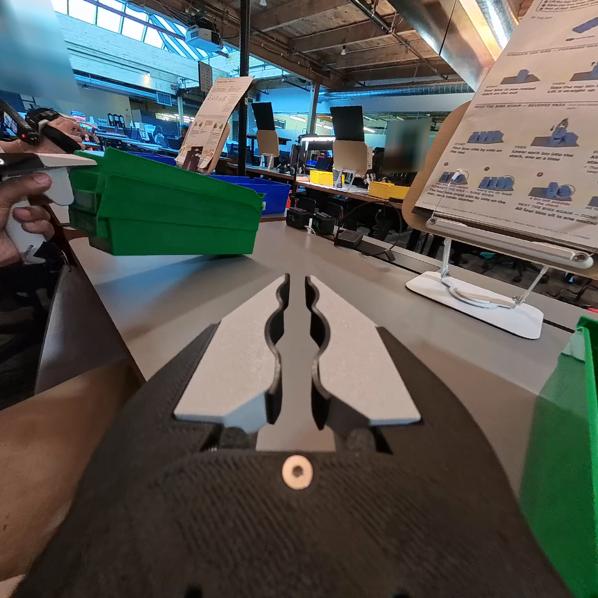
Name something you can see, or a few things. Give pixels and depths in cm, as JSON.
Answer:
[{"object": "separate green bin", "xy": [569, 453], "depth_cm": 14.6}, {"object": "white stand", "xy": [485, 301], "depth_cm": 48.9}]

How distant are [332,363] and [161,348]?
0.883ft

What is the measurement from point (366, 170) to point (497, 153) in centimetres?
179.8

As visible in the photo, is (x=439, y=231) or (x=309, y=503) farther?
(x=439, y=231)

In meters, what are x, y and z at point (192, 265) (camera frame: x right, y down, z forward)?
(-0.206, -0.065, 0.486)

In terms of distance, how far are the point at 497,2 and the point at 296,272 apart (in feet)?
14.969

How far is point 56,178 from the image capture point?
0.324 metres

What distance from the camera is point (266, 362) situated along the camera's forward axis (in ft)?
0.259

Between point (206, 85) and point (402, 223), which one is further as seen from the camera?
point (206, 85)

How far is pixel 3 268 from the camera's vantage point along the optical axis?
2.514ft

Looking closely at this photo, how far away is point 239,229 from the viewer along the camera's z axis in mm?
490

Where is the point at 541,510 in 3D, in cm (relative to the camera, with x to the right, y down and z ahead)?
(14.7, 12.8, 15.2)

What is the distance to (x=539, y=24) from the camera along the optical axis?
415 mm

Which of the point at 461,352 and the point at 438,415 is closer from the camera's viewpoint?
the point at 438,415

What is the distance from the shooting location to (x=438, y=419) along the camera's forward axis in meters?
0.064

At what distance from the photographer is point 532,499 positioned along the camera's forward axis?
17.5cm

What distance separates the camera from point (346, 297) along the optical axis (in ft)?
1.481

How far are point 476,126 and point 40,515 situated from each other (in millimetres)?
728
